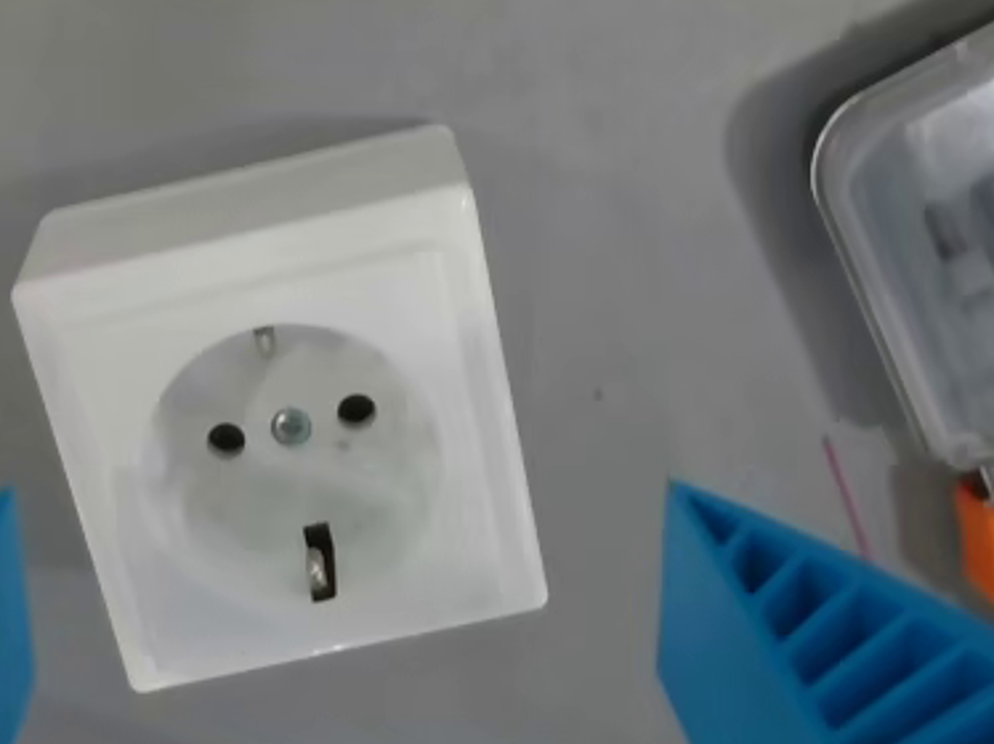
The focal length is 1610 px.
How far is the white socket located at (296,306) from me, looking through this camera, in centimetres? 20.1 centimetres
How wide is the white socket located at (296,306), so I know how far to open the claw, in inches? 2.3 inches
